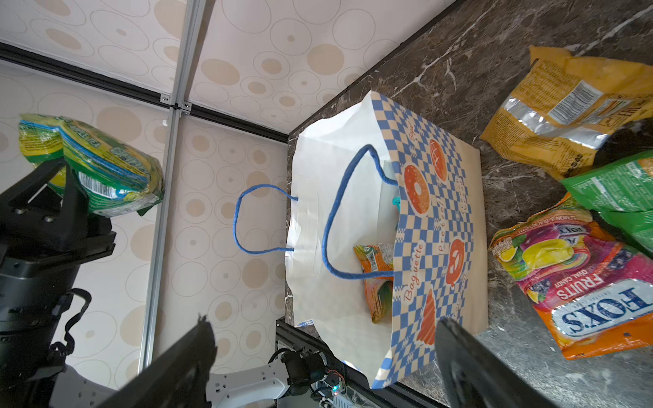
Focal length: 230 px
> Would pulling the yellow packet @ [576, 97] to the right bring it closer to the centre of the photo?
No.
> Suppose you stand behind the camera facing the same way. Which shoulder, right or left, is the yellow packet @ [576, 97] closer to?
Right.
